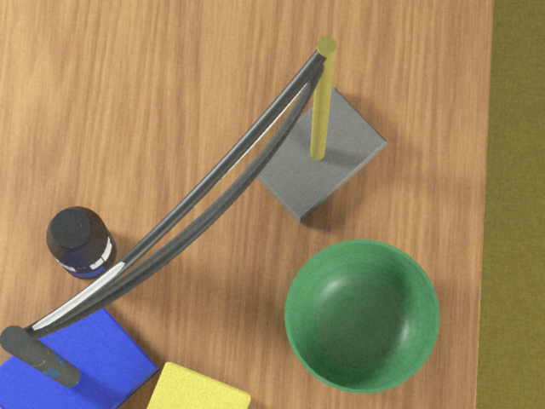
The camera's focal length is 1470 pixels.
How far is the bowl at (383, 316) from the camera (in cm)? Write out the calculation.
True span ≈ 12.0 cm
Edge pixels: (284, 316), (439, 316)
Apparent span = 439 − 284 = 155 px
Distance from the camera = focal length × true span ÷ apparent span = 1470 × 12.0 ÷ 155 = 113.8 cm
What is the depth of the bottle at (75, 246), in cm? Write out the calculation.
True span ≈ 4.5 cm
Edge pixels: (58, 261), (104, 223)
Apparent span = √((104 − 58)² + (261 − 223)²) = 60 px
Distance from the camera = focal length × true span ÷ apparent span = 1470 × 4.5 ÷ 60 = 110.2 cm
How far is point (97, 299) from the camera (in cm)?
100.9
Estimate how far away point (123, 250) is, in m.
1.20
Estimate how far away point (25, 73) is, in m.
1.23
